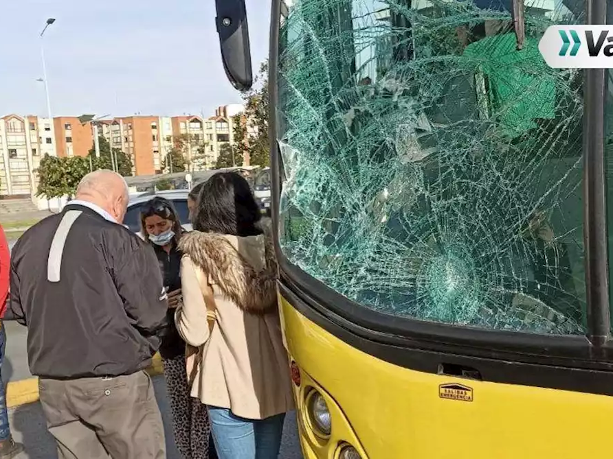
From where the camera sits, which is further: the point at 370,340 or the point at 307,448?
the point at 307,448

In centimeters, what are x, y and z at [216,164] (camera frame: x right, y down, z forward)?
(-902, -658, 7394)

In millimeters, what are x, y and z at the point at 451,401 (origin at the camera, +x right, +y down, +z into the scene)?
(357, 425, 1783)

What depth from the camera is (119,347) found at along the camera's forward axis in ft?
9.70

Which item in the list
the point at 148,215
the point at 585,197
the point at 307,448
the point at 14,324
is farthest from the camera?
the point at 14,324

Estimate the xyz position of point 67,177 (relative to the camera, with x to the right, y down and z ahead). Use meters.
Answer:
(-17.17, -3.75, 53.07)

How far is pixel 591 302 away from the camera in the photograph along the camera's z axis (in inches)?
63.4

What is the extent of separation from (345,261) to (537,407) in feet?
2.79

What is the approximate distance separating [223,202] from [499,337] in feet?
5.15

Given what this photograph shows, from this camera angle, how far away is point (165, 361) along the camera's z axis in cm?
378

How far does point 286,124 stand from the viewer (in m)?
2.60

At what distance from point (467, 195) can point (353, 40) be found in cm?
73

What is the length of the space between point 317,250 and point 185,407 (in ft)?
5.69

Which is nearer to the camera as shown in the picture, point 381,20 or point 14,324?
point 381,20

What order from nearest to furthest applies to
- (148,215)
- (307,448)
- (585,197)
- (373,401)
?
(585,197), (373,401), (307,448), (148,215)

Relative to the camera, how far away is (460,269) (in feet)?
6.68

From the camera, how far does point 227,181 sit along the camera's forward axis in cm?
310

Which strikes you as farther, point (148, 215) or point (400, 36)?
point (148, 215)

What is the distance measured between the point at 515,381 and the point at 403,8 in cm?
120

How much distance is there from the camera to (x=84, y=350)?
2.92m

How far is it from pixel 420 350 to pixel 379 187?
615 mm

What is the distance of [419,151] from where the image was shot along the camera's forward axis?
2173mm

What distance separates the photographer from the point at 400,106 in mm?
2236
